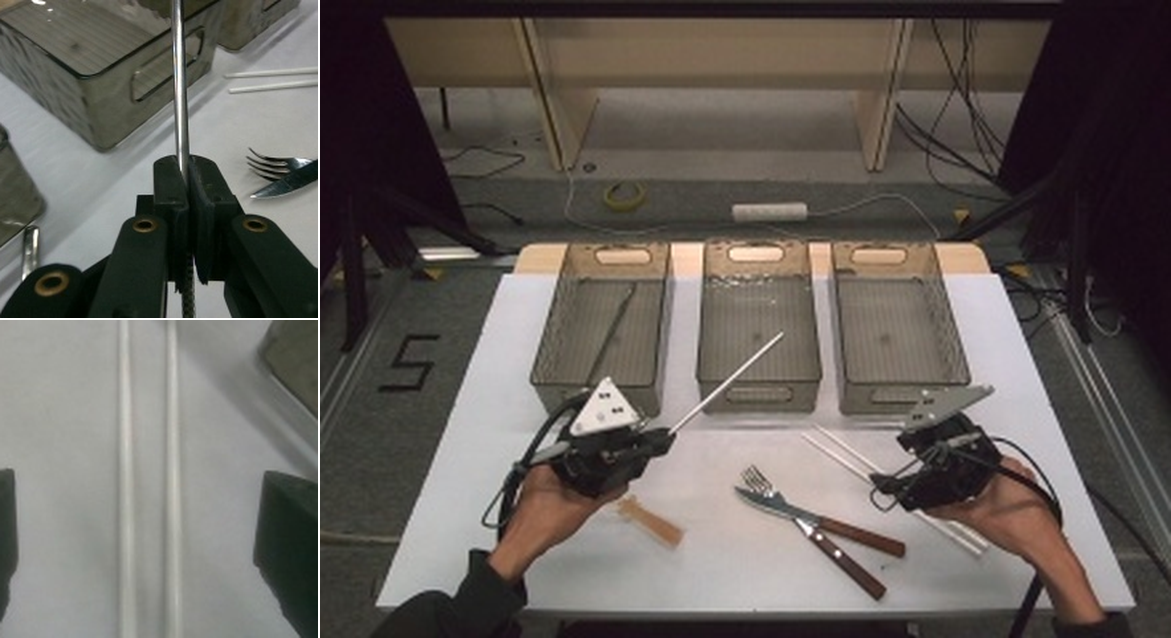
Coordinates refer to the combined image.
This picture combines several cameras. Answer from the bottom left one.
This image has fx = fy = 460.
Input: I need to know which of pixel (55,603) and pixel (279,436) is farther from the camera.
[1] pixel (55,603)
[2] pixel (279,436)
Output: 2
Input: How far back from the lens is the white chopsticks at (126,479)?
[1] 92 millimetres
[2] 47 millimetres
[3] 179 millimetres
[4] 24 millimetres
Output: 3
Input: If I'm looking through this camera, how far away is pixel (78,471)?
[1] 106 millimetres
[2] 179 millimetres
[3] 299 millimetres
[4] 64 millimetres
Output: 2
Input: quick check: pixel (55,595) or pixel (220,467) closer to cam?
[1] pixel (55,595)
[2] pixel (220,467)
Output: 1
